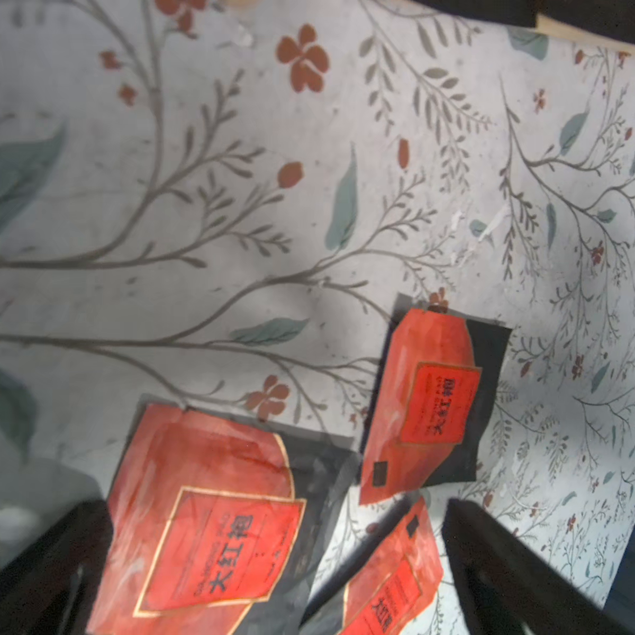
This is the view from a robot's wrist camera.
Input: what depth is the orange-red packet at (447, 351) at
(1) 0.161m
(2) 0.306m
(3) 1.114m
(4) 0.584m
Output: (1) 0.161m
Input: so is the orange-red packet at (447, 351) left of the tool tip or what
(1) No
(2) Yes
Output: (1) No
